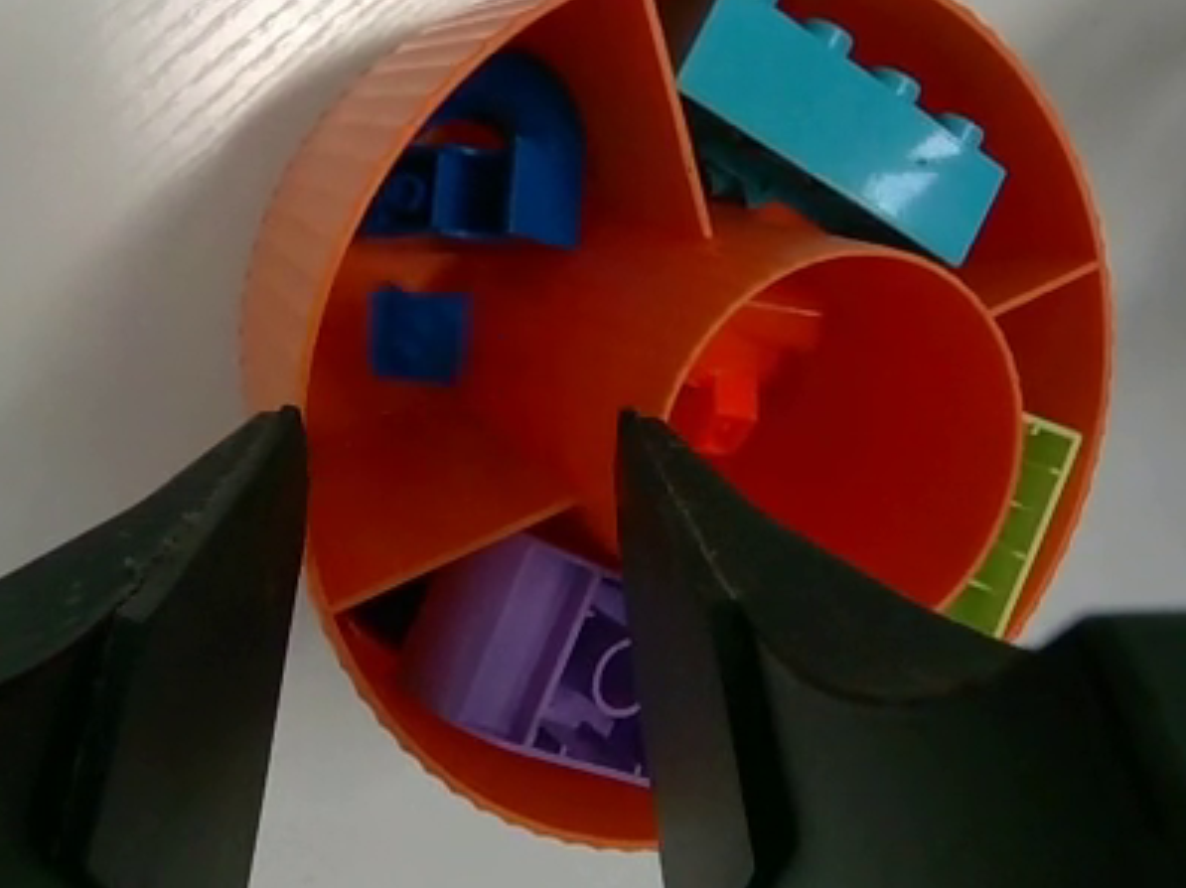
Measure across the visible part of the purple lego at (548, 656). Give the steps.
Real size ≈ 3.1 cm
Endpoints: (512, 746), (587, 564)
Size in pixels = √((587 - 512)² + (746 - 564)²) = 197 px
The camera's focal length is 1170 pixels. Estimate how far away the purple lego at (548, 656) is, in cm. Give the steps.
Depth = focal length × real size / size in pixels = 1170 × 3.1 / 197 = 18.4 cm
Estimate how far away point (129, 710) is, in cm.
8.1
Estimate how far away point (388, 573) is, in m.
0.168
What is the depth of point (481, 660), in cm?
18.0
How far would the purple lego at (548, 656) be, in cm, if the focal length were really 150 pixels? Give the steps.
Depth = focal length × real size / size in pixels = 150 × 3.1 / 197 = 2.4 cm
